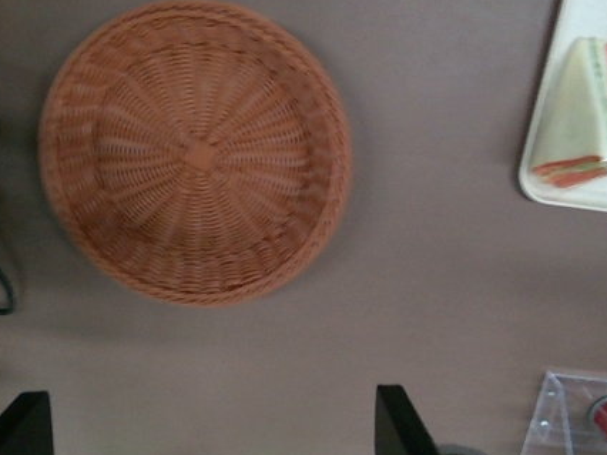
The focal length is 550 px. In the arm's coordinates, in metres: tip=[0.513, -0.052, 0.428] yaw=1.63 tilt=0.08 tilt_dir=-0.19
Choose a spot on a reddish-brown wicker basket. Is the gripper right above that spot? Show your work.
Reddish-brown wicker basket: at (195, 133)
Where the gripper would land: (284, 161)
Error right in the image: about -0.089 m
Error up in the image: about 0.030 m
Image right, in the arm's axes = (cos(yaw), sin(yaw)) = (cos(1.63), sin(1.63)) = (-0.059, 0.998)
Image up, in the arm's axes = (-sin(yaw), cos(yaw)) = (-0.998, -0.059)
Move = error right * image right + error up * image up = -0.089 * (-0.059, 0.998) + 0.030 * (-0.998, -0.059) = (-0.025, -0.091) m
Goal = tip + move = (0.513, -0.052) + (-0.025, -0.091) = (0.488, -0.143) m
Distance to move = sqrt((-0.025)^2 + (-0.091)^2) = 0.094 m
Lined up (within 0.02 m)? 0.094 >= 0.02, so no
